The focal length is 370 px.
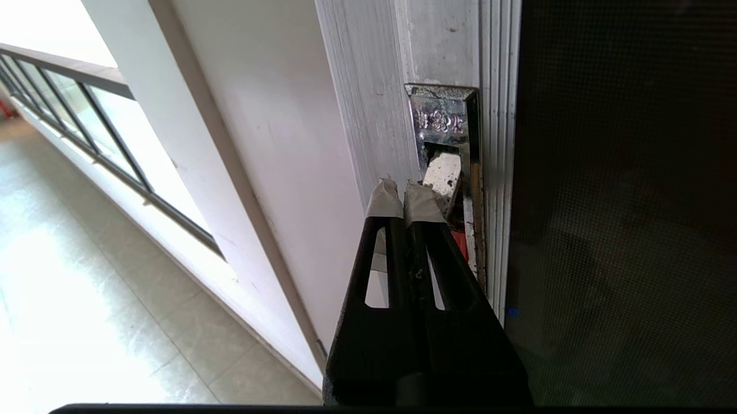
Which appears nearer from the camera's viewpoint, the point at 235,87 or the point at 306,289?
the point at 235,87

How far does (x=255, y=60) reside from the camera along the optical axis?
1.700 feet

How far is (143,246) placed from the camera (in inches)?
95.13

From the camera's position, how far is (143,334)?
6.366 feet

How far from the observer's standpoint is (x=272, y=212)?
79.2cm

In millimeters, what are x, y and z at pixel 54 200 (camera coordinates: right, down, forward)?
(-2555, -62, 2975)

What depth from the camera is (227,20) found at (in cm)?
50.4

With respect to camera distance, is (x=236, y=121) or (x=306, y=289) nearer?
(x=236, y=121)

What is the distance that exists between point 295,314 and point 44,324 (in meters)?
1.942

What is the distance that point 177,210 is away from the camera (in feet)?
5.655

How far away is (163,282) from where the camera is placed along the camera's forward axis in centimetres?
218.0

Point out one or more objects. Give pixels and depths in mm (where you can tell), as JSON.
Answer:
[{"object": "latch", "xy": [448, 172]}, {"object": "railing", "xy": [75, 114]}, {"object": "tiled floor", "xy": [86, 299], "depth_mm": 2171}]

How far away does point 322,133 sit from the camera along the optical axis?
0.512m

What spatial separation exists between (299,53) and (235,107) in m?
0.237

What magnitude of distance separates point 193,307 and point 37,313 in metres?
0.983

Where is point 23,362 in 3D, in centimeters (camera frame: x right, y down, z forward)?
(-180.8, 81.0, 191.6)

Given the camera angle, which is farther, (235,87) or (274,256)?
(274,256)

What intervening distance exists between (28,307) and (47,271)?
274 millimetres
